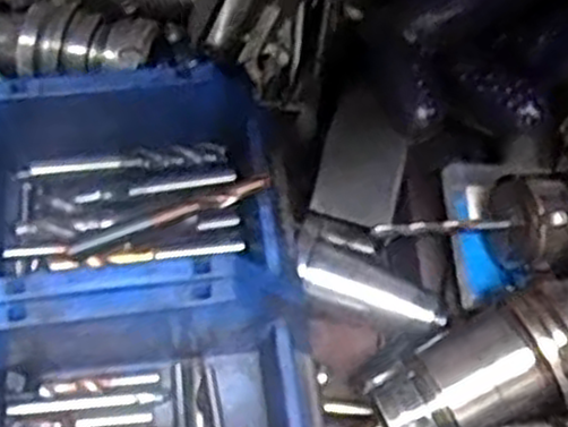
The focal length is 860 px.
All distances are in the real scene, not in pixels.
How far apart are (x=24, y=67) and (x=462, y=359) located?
26.9cm

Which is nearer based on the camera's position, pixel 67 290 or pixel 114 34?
pixel 67 290

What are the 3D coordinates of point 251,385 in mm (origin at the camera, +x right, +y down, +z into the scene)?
(-15, 79, 404)

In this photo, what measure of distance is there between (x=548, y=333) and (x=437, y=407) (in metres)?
0.06

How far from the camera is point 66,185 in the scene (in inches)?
16.56

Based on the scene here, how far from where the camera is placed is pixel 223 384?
0.41 metres

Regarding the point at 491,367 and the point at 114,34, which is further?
the point at 114,34

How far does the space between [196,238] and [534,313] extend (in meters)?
0.16

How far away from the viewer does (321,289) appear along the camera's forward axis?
1.457 ft

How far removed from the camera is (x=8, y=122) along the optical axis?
1.283 feet

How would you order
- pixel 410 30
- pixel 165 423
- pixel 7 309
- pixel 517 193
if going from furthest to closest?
pixel 517 193 → pixel 165 423 → pixel 7 309 → pixel 410 30

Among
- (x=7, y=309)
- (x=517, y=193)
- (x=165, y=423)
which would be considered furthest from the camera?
(x=517, y=193)

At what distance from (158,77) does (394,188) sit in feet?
0.51

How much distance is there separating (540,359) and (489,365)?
0.02 m

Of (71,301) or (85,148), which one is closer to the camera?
(71,301)

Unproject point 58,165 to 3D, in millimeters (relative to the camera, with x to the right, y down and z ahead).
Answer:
(-112, -24, 421)

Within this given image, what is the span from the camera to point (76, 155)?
42.2 centimetres

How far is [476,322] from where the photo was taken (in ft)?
1.37

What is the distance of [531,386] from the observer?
40.6cm

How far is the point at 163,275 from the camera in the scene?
0.35 meters

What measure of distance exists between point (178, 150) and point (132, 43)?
66mm

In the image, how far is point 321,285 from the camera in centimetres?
44.3

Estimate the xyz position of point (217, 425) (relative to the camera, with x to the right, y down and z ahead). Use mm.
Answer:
(-30, 95, 394)
